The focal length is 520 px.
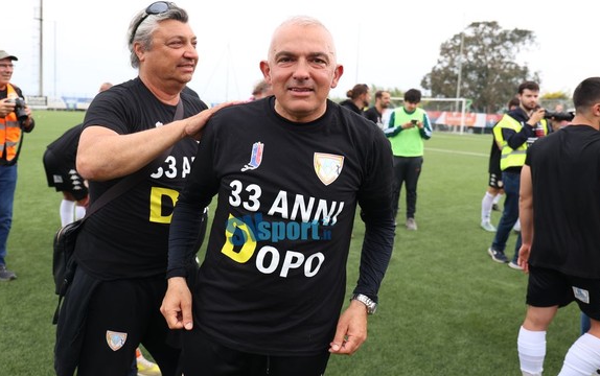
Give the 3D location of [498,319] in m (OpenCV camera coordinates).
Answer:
(1.84, 1.22, 4.90)

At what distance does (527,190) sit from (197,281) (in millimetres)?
2612

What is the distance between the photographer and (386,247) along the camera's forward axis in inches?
81.8

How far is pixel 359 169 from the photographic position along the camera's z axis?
193 centimetres

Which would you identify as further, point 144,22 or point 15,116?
point 15,116

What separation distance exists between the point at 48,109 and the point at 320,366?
60083mm

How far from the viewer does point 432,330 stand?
4.57 meters

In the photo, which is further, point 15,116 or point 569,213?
point 15,116

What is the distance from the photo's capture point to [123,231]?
2.23m

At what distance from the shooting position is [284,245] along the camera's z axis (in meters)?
1.82

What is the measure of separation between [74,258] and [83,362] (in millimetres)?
467

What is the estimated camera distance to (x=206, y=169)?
1.91 meters

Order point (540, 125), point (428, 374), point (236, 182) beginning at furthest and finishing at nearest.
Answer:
point (540, 125)
point (428, 374)
point (236, 182)

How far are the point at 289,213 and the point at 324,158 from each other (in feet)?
0.78

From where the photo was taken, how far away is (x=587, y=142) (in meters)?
3.21

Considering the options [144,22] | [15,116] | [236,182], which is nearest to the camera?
[236,182]

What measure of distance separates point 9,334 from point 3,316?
406 millimetres

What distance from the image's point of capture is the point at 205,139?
6.20ft

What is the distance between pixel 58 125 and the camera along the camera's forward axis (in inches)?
1095

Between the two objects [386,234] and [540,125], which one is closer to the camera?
[386,234]

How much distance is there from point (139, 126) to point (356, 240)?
5776 millimetres

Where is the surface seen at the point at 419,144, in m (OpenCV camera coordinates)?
(1.93, -0.70, 8.41)

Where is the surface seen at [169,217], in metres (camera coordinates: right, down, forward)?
(-0.58, 0.13, 2.29)
